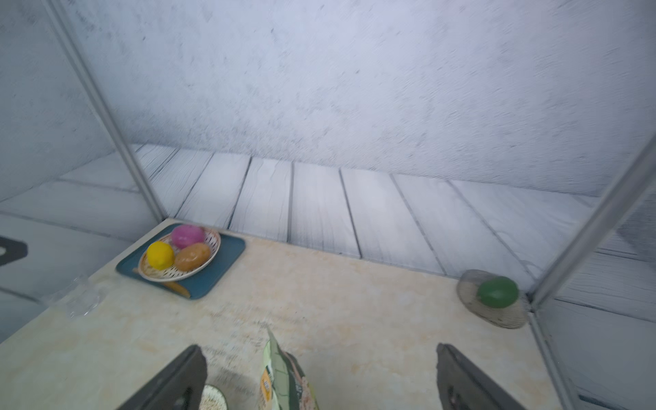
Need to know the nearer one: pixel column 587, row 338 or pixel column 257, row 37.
pixel column 587, row 338

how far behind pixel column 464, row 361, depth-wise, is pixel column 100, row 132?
21.0 inches

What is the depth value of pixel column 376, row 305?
20.7 inches

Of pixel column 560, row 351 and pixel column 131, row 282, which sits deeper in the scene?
pixel column 131, row 282

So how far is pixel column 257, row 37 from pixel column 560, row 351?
41.9 inches

